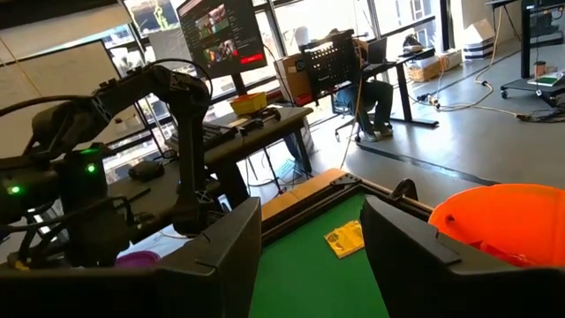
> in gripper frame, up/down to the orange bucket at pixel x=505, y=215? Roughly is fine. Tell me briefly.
Just 0.14 meters down.
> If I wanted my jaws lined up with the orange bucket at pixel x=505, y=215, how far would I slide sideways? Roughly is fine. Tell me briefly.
Something like 0.27 meters to the right.
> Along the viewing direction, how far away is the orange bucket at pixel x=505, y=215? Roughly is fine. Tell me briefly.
It's 0.37 meters away.
